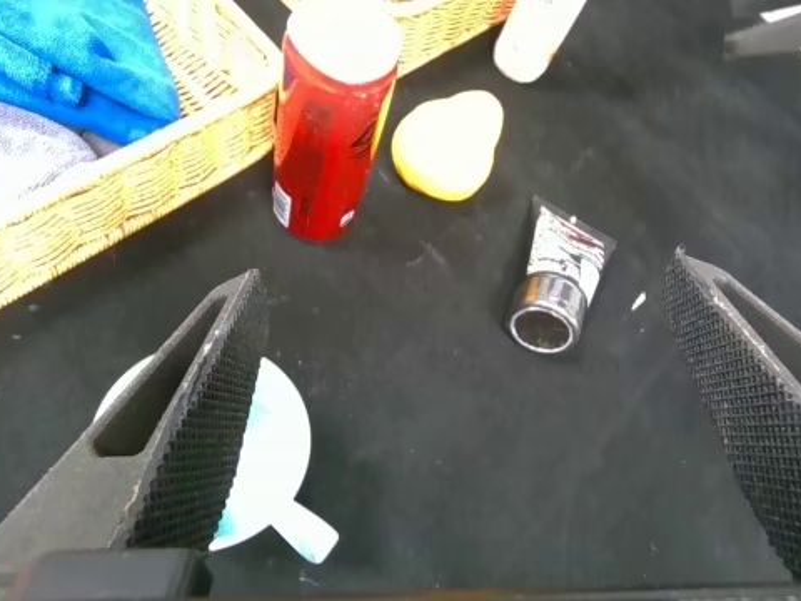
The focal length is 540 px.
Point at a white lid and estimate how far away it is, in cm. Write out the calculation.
Position in the image: (344, 34)
Edge pixels: (292, 42), (401, 42)
Apparent size = 401 - 292 = 109 px
Real size: about 5.1 cm
Distance = focal length * real size / apparent size = 540 * 5.1 / 109 = 25.3 cm
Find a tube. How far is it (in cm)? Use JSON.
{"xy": [571, 251], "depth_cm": 38.4}
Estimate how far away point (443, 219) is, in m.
0.399
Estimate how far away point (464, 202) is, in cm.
41.2
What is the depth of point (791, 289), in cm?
47.4
